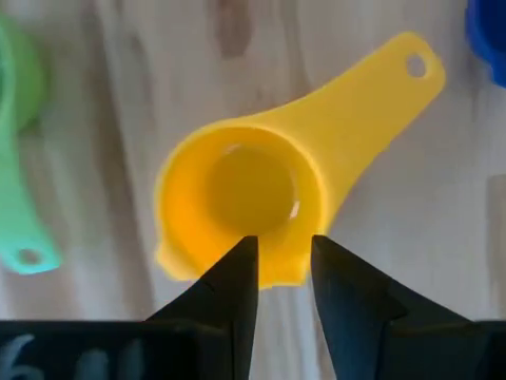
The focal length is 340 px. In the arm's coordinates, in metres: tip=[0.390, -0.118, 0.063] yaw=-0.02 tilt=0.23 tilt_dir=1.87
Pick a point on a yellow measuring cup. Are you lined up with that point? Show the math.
Yellow measuring cup: at (245, 201)
Spot straight below the gripper: (287, 213)
Error right in the picture ≈ -0.022 m
Error up in the picture ≈ 0.007 m
Picture right, in the arm's axes = (cos(yaw), sin(yaw)) = (cos(-0.02), sin(-0.02)) = (1.000, -0.020)
Picture up, in the arm's axes = (-sin(yaw), cos(yaw)) = (0.020, 1.000)
Move = error right × picture right + error up × picture up = -0.022 × (1.000, -0.020) + 0.007 × (0.020, 1.000) = (-0.022, 0.007) m
Target = tip + move = (0.390, -0.118) + (-0.022, 0.007) = (0.368, -0.111) m
Length of the move = √((-0.022)² + 0.007²) = 0.023 m
Lined up (within 0.02 m)? 0.023 ≥ 0.02, so no
